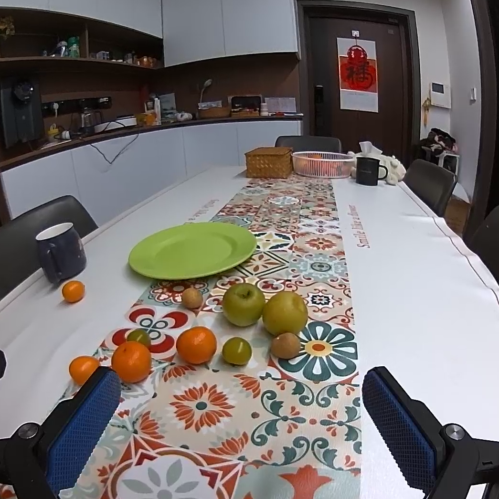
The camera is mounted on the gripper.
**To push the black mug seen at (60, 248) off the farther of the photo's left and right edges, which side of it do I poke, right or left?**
left

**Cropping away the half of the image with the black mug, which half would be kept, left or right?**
right

